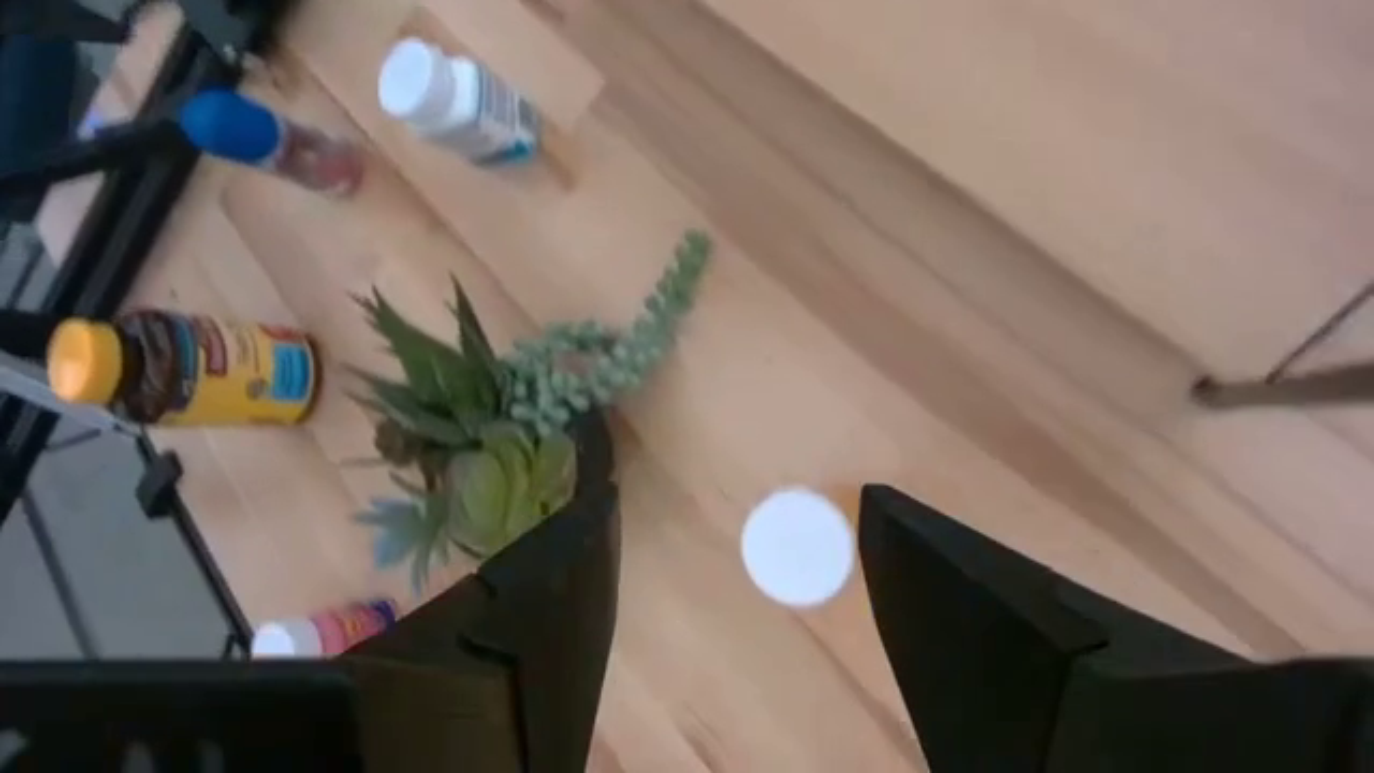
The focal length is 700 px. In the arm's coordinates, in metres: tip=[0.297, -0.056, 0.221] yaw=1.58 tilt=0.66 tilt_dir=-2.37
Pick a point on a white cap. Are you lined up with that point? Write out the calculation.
White cap: at (799, 535)
Spot straight below the gripper: (952, 480)
Offset right in the picture: about -0.048 m
Offset up in the picture: about -0.020 m
Picture right, in the arm's axes = (cos(yaw), sin(yaw)) = (cos(1.58), sin(1.58)) = (-0.009, 1.000)
Picture up, in the arm's axes = (-sin(yaw), cos(yaw)) = (-1.000, -0.009)
Move = offset right * picture right + offset up * picture up = -0.048 * (-0.009, 1.000) + (-0.020) * (-1.000, -0.009) = (0.020, -0.048) m
Target = tip + move = (0.297, -0.056) + (0.020, -0.048) = (0.317, -0.104) m
Length of the move = sqrt(0.020^2 + (-0.048)^2) = 0.052 m
Lined up (within 0.02 m)? 0.052 >= 0.02, so no
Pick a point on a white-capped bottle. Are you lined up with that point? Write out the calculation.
White-capped bottle: at (441, 93)
Spot straight below the gripper: (952, 480)
Offset right in the picture: about -0.231 m
Offset up in the picture: about 0.199 m
Picture right, in the arm's axes = (cos(yaw), sin(yaw)) = (cos(1.58), sin(1.58)) = (-0.009, 1.000)
Picture up, in the arm's axes = (-sin(yaw), cos(yaw)) = (-1.000, -0.009)
Move = offset right * picture right + offset up * picture up = -0.231 * (-0.009, 1.000) + 0.199 * (-1.000, -0.009) = (-0.197, -0.233) m
Target = tip + move = (0.297, -0.056) + (-0.197, -0.233) = (0.100, -0.289) m
Length of the move = sqrt((-0.197)^2 + (-0.233)^2) = 0.305 m
Lined up (within 0.02 m)? 0.305 >= 0.02, so no
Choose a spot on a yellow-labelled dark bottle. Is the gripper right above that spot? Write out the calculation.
Yellow-labelled dark bottle: at (174, 368)
Spot straight below the gripper: (952, 480)
Offset right in the picture: about -0.417 m
Offset up in the picture: about 0.064 m
Picture right, in the arm's axes = (cos(yaw), sin(yaw)) = (cos(1.58), sin(1.58)) = (-0.009, 1.000)
Picture up, in the arm's axes = (-sin(yaw), cos(yaw)) = (-1.000, -0.009)
Move = offset right * picture right + offset up * picture up = -0.417 * (-0.009, 1.000) + 0.064 * (-1.000, -0.009) = (-0.060, -0.418) m
Target = tip + move = (0.297, -0.056) + (-0.060, -0.418) = (0.237, -0.474) m
Length of the move = sqrt((-0.060)^2 + (-0.418)^2) = 0.422 m
Lined up (within 0.02 m)? 0.422 >= 0.02, so no
